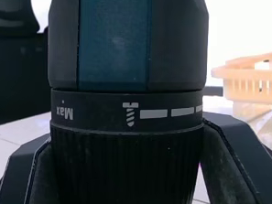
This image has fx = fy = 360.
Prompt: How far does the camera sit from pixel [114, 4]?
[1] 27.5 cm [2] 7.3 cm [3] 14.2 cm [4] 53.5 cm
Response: 2

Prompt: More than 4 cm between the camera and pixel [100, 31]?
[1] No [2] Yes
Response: 2

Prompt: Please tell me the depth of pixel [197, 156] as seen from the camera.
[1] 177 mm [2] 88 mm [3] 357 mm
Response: 2

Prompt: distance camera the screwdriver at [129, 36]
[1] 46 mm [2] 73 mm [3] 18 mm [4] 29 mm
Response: 2

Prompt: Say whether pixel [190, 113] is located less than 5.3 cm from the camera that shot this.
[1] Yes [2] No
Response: 2

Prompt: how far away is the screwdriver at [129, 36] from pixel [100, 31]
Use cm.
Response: 0.6 cm

